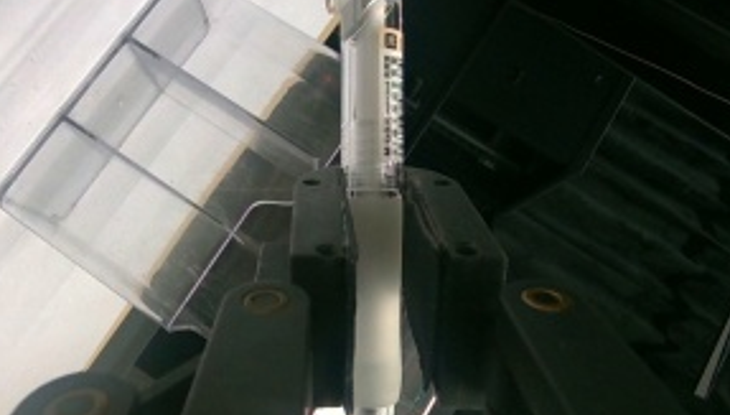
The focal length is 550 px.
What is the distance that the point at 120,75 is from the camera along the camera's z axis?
0.704ft

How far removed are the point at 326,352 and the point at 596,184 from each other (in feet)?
6.938

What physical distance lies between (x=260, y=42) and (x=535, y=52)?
142.9cm

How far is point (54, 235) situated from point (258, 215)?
7.7cm

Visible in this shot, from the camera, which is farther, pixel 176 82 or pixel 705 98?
pixel 705 98

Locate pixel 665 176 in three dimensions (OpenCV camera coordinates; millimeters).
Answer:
(1059, -111, 2040)

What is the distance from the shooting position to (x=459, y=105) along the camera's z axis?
1538 mm

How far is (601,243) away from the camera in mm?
2014

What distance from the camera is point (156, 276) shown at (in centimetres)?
19.9

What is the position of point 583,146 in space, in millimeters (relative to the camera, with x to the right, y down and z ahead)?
(580, -165, 1517)

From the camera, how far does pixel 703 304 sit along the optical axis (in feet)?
6.608

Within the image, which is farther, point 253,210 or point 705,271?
point 705,271

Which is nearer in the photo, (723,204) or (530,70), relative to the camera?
(530,70)

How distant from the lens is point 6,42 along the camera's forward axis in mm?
163

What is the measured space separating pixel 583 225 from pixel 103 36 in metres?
2.010

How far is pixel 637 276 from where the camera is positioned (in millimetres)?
2012

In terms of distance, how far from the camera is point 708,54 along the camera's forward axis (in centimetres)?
140.9
